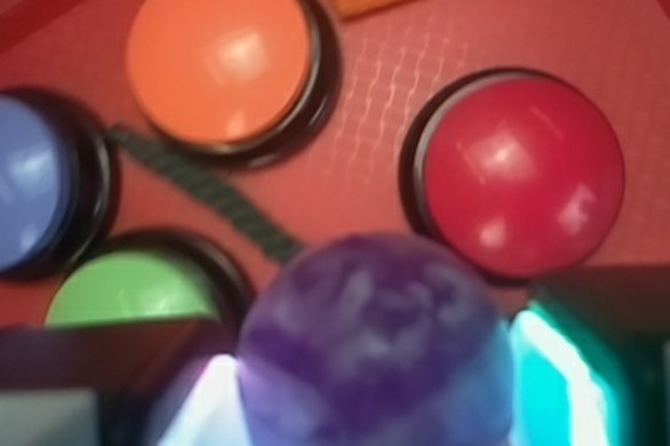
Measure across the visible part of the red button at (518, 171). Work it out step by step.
Real span ≈ 7.9 cm
Edges: (435, 111), (605, 234)
Span in pixels = √((605 - 435)² + (234 - 111)²) = 210 px
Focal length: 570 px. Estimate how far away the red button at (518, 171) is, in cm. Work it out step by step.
Distance from the camera = focal length · real span / span in pixels = 570 · 7.9 / 210 = 21.4 cm
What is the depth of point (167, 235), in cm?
23.7
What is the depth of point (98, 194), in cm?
24.1
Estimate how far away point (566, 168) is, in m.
0.207
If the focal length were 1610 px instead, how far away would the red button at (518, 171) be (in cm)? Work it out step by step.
Distance from the camera = focal length · real span / span in pixels = 1610 · 7.9 / 210 = 60.6 cm
